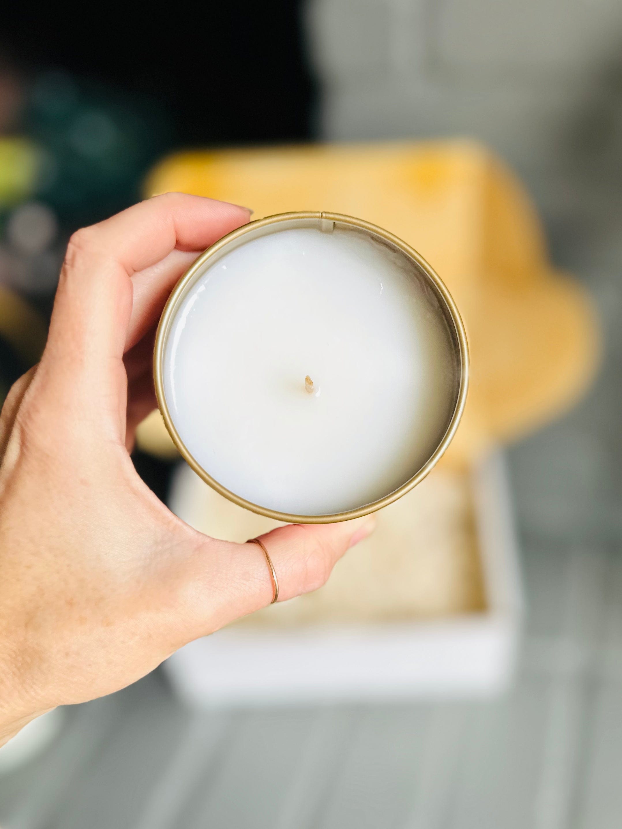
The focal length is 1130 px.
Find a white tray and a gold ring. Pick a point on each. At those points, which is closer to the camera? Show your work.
White tray: at (369, 646), depth ≈ 48.5 cm
Gold ring: at (269, 565), depth ≈ 28.0 cm
Depths: 28.0 < 48.5
Closer to the camera: gold ring
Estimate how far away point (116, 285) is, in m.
0.276
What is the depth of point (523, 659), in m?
0.562
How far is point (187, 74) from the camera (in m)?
0.485
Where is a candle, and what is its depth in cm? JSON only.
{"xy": [309, 365], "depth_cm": 27.4}
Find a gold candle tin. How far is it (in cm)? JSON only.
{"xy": [325, 226], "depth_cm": 27.6}
